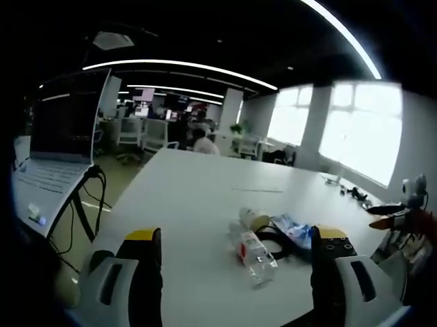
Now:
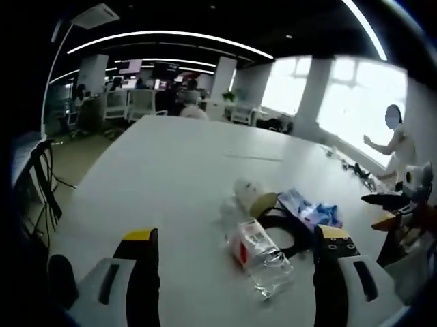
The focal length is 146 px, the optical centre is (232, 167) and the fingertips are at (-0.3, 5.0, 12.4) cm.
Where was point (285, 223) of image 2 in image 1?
[276, 237]
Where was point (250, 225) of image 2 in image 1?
[248, 234]
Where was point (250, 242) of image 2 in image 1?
[247, 244]
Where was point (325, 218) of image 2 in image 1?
[303, 232]
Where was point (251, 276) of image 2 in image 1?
[249, 266]
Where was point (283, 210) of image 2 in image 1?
[275, 228]
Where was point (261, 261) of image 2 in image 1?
[256, 257]
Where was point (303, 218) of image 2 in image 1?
[288, 233]
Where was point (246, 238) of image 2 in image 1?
[245, 241]
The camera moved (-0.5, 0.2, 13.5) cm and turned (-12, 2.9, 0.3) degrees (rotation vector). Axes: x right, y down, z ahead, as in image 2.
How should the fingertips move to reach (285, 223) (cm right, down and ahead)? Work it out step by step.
Same point in image 1: (276, 237)
Lens distortion: too large to triangulate
Depth ≈ 28.5 cm
Right of the camera ≈ 11.5 cm
Down from the camera ≈ 12.1 cm
Offset = (right, down, depth) - fingertips = (11.5, 12.1, 28.5) - (-0.3, 5.0, 12.4) = (11.8, 7.1, 16.1) cm
Would the fingertips close on that exact spot? no
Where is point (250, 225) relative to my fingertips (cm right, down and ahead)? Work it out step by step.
Same point in image 1: (248, 234)
Lens distortion: too large to triangulate
Depth ≈ 20.1 cm
Right of the camera ≈ 2.6 cm
Down from the camera ≈ 8.5 cm
Offset = (right, down, depth) - fingertips = (2.6, 8.5, 20.1) - (-0.3, 5.0, 12.4) = (2.9, 3.5, 7.7) cm
Would the fingertips close on that exact spot? no
